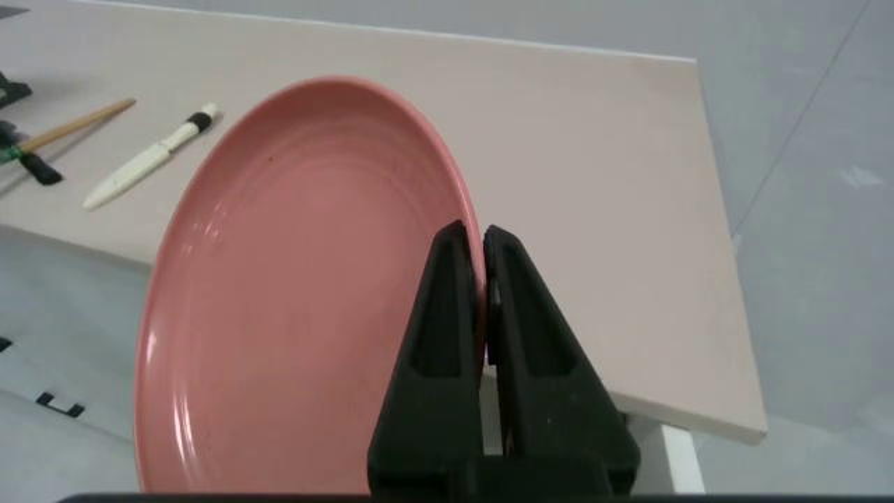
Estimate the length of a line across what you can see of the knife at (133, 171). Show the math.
Real size ~ 17.5 cm
Endpoints: (84, 207), (217, 110)
Size in the image = sqrt((217 - 84)**2 + (207 - 110)**2) = 165 px
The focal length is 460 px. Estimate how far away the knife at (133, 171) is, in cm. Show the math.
Depth = focal length * real size / size in the image = 460 * 17.5 / 165 = 48.8 cm
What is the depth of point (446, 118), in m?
0.522
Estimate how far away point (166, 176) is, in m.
0.453
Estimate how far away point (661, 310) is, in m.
0.313
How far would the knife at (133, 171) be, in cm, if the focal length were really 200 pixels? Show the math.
Depth = focal length * real size / size in the image = 200 * 17.5 / 165 = 21.2 cm
